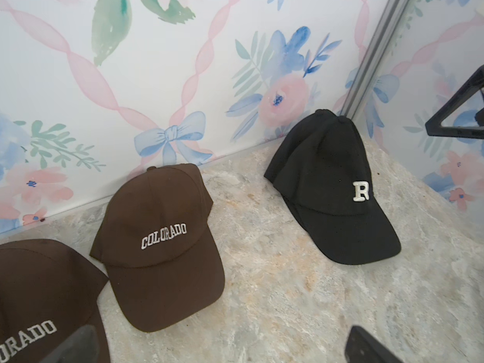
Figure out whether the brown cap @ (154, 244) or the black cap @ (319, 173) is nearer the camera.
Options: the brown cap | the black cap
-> the brown cap
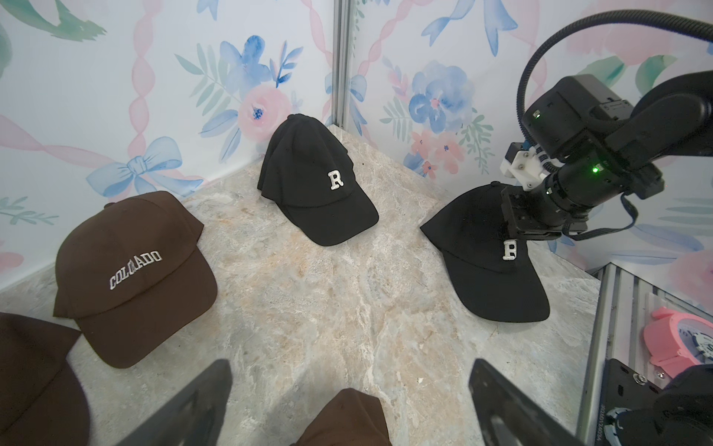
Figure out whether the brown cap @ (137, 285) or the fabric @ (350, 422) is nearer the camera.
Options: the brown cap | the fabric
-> the fabric
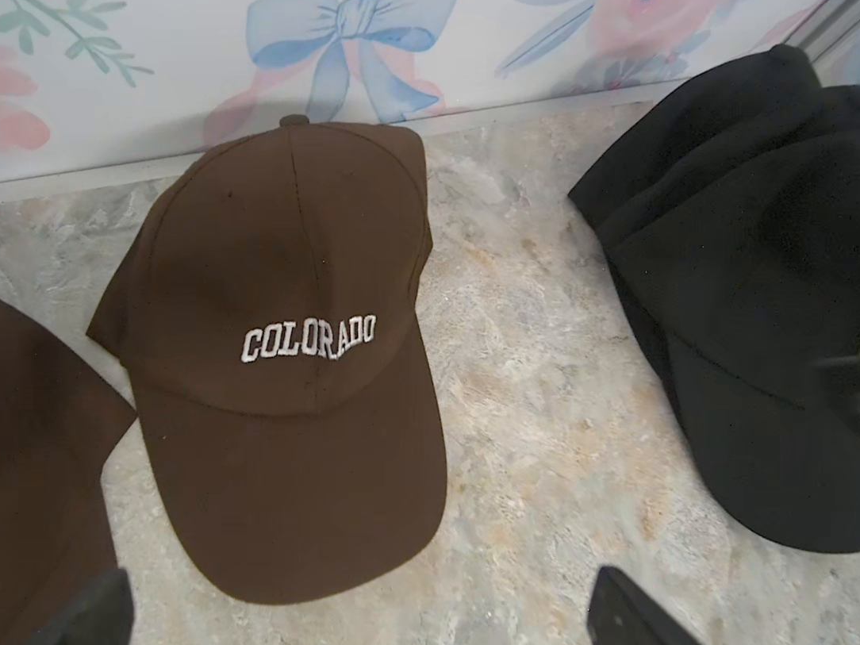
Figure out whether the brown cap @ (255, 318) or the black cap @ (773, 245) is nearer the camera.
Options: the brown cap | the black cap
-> the brown cap
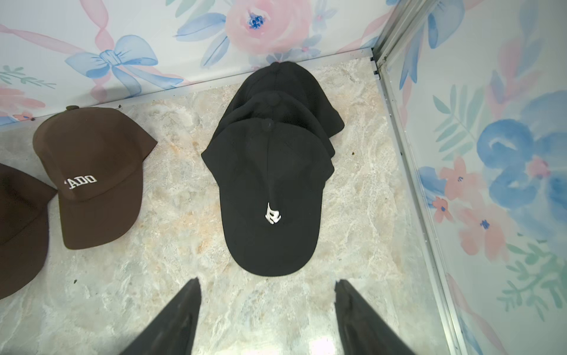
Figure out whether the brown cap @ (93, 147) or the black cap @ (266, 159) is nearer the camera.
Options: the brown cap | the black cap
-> the black cap
